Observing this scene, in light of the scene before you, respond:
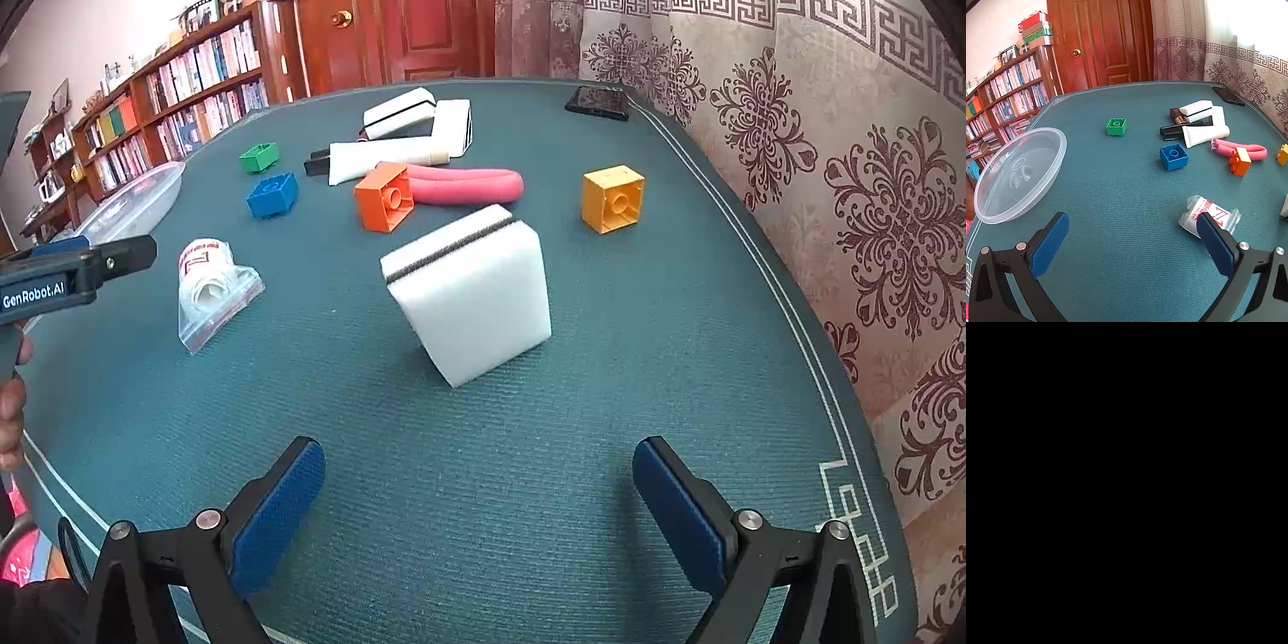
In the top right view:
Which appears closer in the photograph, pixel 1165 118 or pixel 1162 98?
pixel 1165 118

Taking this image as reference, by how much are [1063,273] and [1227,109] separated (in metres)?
0.492

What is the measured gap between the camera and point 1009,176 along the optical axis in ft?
0.801

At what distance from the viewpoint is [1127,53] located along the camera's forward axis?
0.989 m

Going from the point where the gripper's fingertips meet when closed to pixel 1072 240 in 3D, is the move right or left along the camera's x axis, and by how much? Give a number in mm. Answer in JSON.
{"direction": "left", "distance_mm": 69}

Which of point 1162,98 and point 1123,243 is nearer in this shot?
point 1123,243

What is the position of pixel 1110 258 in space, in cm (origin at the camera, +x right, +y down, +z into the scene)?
(-1.8, 10.1, 13.5)

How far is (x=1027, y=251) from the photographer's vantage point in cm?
5.7

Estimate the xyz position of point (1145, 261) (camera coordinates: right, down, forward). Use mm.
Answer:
(18, 101, 128)

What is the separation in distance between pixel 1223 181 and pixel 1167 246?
0.410ft

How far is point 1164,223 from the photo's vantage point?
0.157 m

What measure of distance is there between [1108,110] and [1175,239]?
33.9 centimetres

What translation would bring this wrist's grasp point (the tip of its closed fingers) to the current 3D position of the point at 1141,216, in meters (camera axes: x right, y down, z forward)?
(0.012, 0.023, 0.039)

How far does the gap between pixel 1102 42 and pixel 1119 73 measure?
1.020ft

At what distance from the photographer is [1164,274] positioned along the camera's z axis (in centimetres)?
11.5

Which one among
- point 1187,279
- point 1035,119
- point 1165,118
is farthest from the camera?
point 1035,119

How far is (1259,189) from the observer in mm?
162

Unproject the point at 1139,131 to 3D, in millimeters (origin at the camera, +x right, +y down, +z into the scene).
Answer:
(24, -57, 292)

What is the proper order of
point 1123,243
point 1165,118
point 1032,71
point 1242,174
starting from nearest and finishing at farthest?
point 1123,243 < point 1242,174 < point 1165,118 < point 1032,71

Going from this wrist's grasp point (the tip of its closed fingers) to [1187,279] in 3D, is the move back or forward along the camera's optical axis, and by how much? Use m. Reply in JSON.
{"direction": "back", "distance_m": 0.022}

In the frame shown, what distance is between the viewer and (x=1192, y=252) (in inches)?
4.99

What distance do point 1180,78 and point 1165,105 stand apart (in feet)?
1.312

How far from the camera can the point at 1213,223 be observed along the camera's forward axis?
3.24 inches

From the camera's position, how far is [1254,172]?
0.607ft

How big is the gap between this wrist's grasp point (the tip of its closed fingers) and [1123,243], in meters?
0.050

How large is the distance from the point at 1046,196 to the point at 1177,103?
0.373 meters

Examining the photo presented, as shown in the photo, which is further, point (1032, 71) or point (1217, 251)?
point (1032, 71)
